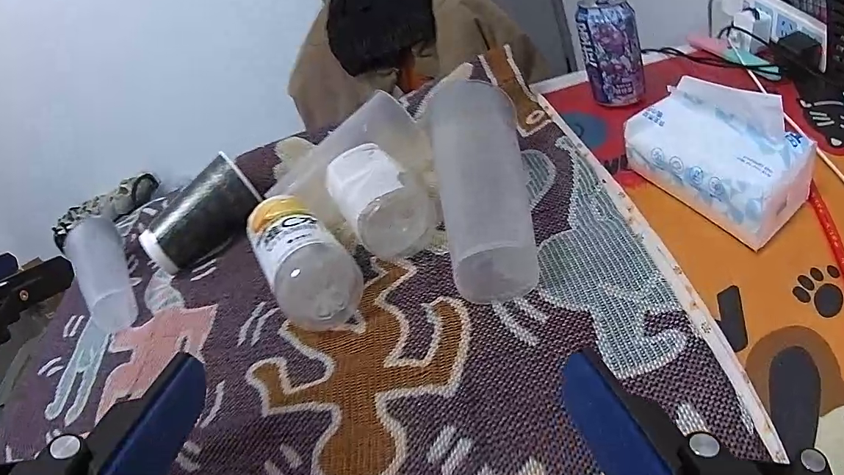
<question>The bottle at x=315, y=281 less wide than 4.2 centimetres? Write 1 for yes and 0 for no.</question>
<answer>0</answer>
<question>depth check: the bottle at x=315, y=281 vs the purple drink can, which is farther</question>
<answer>That's the purple drink can.</answer>
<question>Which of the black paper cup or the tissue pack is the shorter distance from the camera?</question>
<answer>The tissue pack.</answer>
